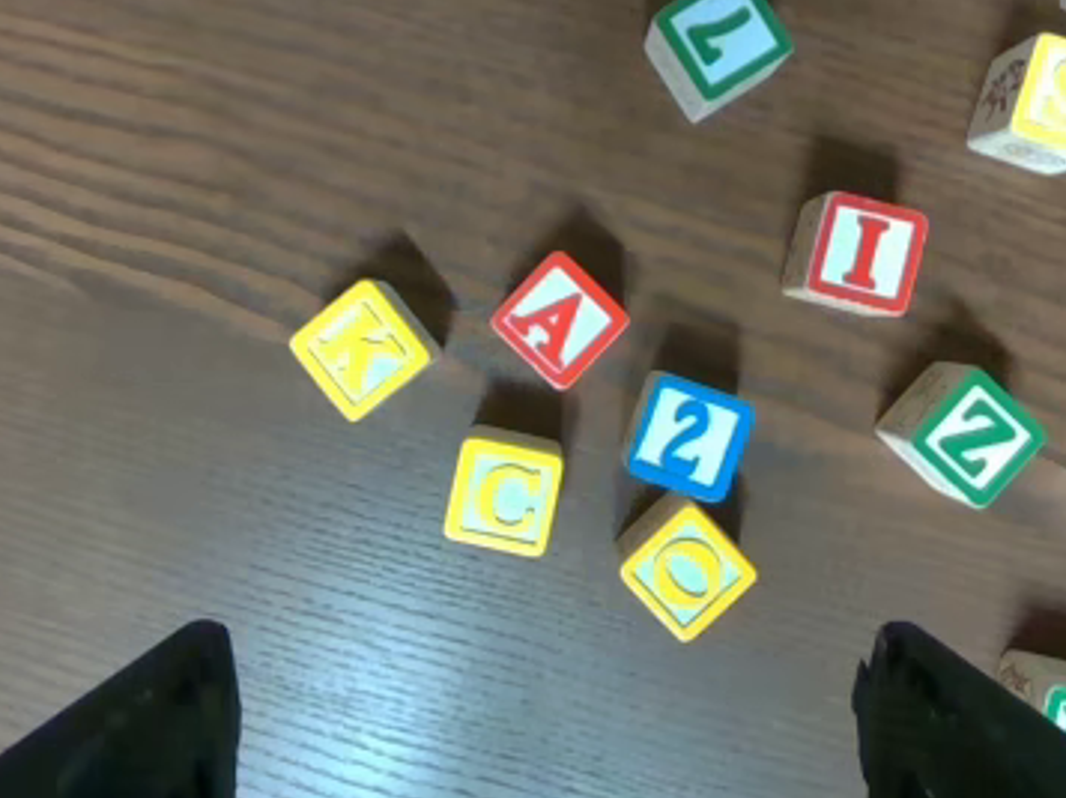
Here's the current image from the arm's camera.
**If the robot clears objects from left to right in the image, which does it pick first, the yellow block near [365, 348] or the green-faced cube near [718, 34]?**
the yellow block

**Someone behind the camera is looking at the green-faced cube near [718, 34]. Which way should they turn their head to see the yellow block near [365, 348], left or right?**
left

